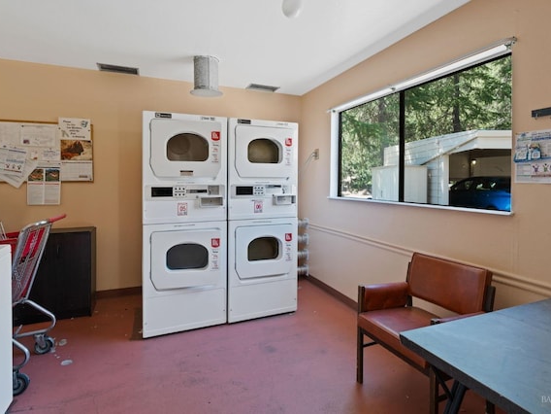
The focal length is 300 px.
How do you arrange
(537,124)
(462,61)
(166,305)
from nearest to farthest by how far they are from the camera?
(537,124), (462,61), (166,305)

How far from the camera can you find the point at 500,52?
6.60 feet

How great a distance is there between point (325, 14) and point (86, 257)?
3.13 m

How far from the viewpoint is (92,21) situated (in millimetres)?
2356

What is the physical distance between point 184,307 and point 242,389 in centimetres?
100

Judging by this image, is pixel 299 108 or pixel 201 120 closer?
pixel 201 120

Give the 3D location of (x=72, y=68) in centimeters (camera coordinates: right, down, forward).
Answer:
(-225, -153, 324)

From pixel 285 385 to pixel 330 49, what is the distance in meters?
2.89

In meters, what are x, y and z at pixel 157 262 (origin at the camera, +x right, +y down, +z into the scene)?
(-1.04, 0.49, 2.60)

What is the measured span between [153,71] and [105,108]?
0.70 metres

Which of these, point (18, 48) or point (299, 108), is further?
point (299, 108)

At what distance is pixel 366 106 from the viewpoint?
3.34 metres

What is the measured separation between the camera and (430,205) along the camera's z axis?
2.49 meters

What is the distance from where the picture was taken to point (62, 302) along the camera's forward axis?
293 cm

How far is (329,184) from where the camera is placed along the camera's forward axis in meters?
3.80

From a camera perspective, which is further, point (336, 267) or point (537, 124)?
point (336, 267)

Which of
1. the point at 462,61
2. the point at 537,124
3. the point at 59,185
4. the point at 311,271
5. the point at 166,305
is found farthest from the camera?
the point at 311,271

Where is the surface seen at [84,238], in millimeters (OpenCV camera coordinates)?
(-1953, 323, 3001)

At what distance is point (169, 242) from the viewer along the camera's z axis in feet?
8.66

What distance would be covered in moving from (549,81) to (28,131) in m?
4.39

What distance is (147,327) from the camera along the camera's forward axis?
261 cm

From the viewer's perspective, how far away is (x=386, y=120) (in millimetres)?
3082

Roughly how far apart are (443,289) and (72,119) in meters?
3.91
